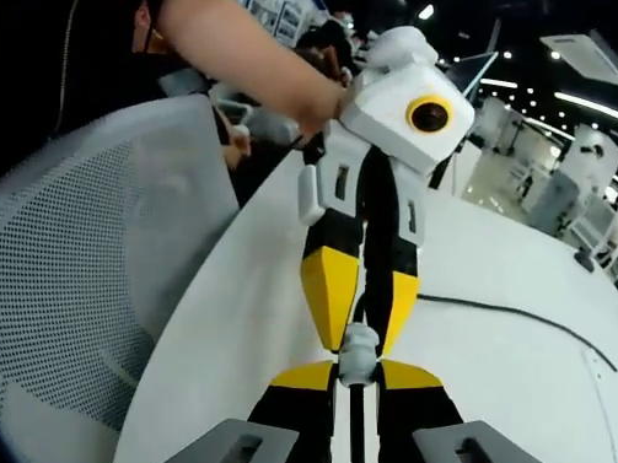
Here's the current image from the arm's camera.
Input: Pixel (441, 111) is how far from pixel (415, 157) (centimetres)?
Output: 4.1
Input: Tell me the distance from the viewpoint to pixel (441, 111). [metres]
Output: 0.125
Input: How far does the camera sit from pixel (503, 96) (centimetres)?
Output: 390.8
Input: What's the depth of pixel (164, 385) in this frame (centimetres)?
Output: 15.2
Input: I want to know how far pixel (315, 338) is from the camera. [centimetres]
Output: 21.8
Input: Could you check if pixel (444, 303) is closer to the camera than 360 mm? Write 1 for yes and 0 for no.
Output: 1
